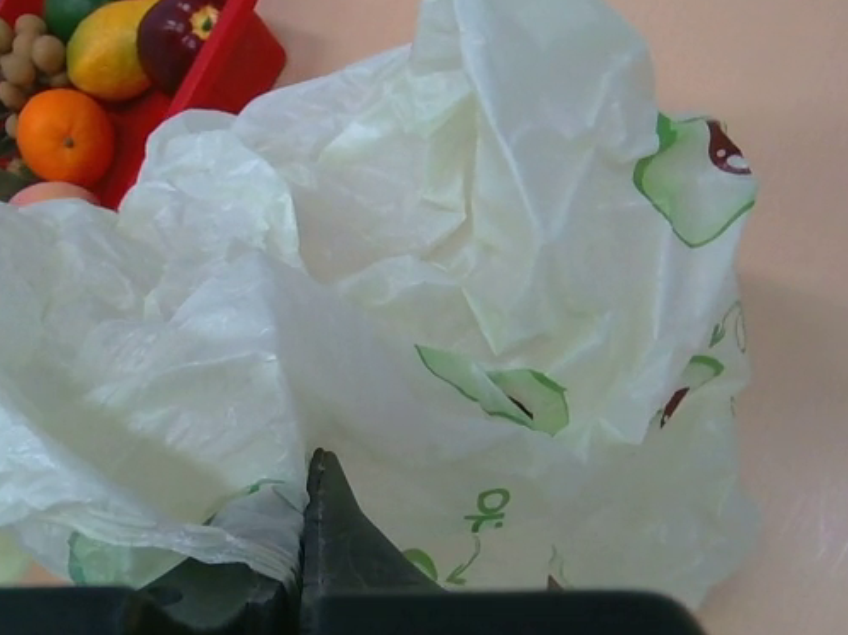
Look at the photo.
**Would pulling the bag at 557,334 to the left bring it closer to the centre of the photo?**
yes

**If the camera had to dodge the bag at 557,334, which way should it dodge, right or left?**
left

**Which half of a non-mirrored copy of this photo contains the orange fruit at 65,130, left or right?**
left

